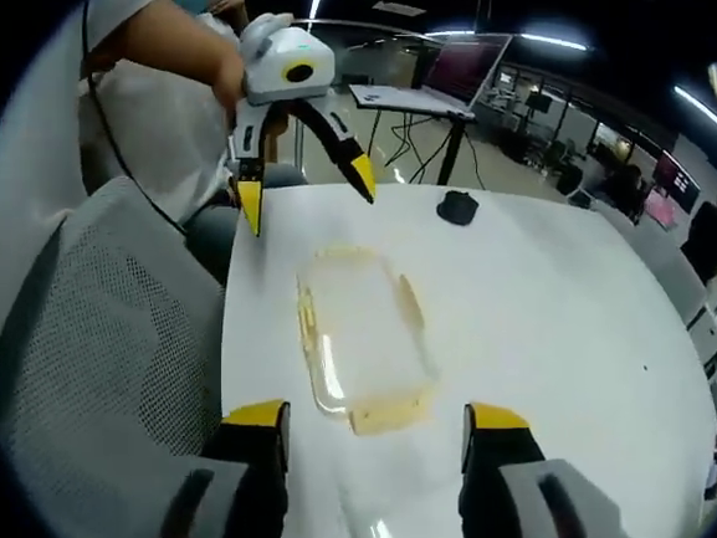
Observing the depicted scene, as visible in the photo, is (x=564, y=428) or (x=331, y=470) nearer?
(x=331, y=470)

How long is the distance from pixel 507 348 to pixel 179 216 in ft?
2.325

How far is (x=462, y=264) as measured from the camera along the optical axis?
1.087 ft

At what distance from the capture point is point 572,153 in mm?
2912

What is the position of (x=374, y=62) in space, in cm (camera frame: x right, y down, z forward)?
(25.2, -403.1, 392.9)

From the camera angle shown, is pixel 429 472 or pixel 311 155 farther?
pixel 311 155

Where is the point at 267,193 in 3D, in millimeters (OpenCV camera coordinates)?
(-151, -126, 404)

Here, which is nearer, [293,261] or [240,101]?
[240,101]

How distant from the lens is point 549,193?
2.718 meters

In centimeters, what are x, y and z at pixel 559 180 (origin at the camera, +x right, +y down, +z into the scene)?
(297.6, -135.8, 289.4)

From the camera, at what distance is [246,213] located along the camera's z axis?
0.689 ft

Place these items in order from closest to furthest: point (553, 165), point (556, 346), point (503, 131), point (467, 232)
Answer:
1. point (556, 346)
2. point (467, 232)
3. point (553, 165)
4. point (503, 131)

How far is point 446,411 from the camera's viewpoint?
0.625 ft

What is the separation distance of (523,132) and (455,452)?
492.7 cm

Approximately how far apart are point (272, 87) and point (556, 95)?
5113 millimetres

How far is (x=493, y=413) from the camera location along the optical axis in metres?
0.082

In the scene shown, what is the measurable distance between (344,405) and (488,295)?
21.8cm

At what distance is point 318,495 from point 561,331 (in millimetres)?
335

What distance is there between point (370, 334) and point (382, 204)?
0.241 meters

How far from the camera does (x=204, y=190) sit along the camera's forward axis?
0.580 m

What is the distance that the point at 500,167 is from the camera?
294.5cm

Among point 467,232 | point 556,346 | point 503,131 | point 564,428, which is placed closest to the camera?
point 564,428

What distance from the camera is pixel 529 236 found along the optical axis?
41.9cm
